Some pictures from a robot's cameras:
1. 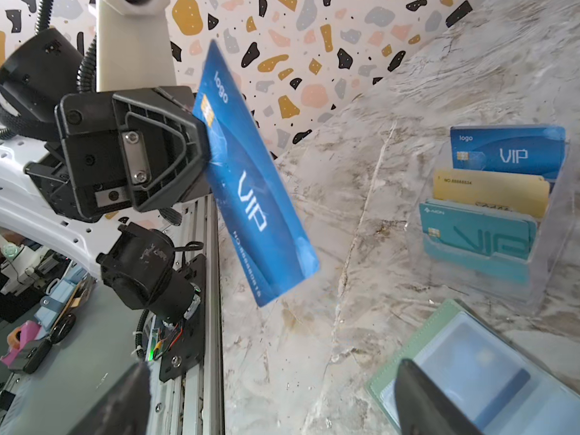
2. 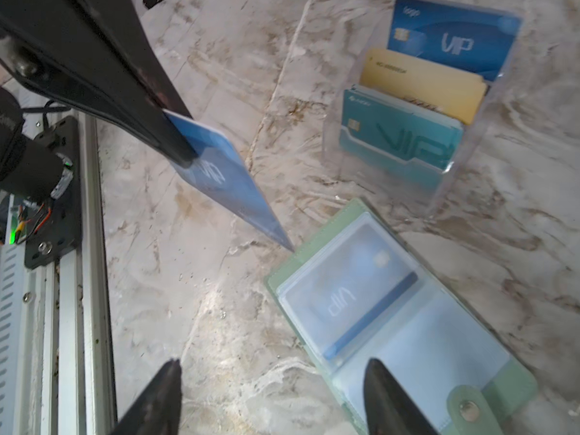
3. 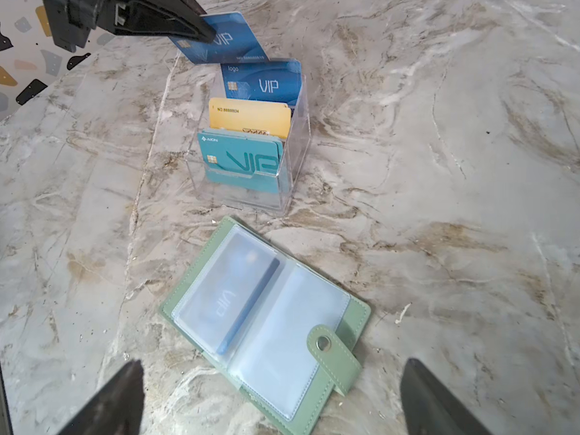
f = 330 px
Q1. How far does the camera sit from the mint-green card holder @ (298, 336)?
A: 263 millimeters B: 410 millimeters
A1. A: 263 millimeters

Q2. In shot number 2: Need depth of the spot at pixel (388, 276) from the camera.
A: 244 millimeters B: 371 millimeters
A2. A: 244 millimeters

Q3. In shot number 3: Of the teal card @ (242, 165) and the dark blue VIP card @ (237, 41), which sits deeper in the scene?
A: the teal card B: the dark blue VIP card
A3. A: the teal card

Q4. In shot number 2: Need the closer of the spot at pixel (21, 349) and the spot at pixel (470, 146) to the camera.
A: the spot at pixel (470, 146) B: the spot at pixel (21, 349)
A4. A: the spot at pixel (470, 146)

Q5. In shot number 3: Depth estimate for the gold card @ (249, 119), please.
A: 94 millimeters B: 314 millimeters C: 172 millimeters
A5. B: 314 millimeters

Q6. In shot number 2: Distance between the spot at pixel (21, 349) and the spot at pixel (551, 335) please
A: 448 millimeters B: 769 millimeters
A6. A: 448 millimeters

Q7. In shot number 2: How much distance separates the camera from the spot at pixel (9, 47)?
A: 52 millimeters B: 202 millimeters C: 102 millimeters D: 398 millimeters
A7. C: 102 millimeters

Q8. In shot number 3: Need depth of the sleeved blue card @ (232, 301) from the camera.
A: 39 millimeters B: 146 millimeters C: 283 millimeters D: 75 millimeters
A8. C: 283 millimeters

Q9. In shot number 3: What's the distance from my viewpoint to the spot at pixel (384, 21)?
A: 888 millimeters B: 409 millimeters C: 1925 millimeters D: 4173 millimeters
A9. B: 409 millimeters

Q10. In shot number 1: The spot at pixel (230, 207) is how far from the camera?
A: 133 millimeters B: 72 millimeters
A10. A: 133 millimeters

